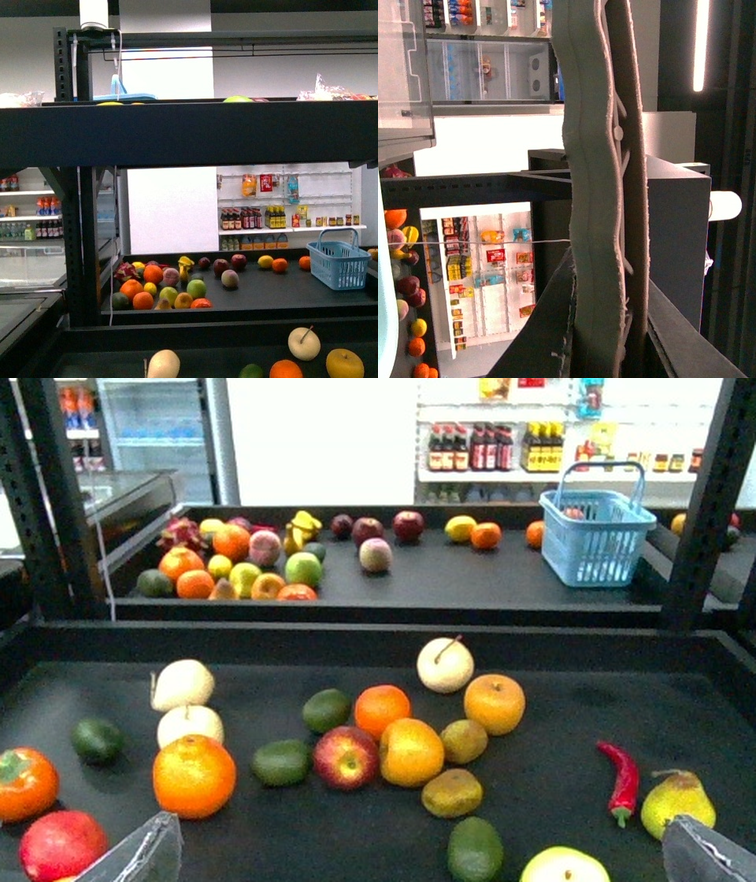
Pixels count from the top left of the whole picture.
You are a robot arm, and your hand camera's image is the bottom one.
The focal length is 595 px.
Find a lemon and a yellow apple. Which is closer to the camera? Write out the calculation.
Lemon: pixel (461, 529), depth ~ 170.5 cm
Yellow apple: pixel (496, 704), depth ~ 85.3 cm
Comparison: 85.3 < 170.5
Answer: yellow apple
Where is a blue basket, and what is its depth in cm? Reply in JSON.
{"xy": [598, 535], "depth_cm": 133.9}
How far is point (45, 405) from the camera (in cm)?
93.5
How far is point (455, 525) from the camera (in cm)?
171.1
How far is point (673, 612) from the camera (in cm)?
103.9
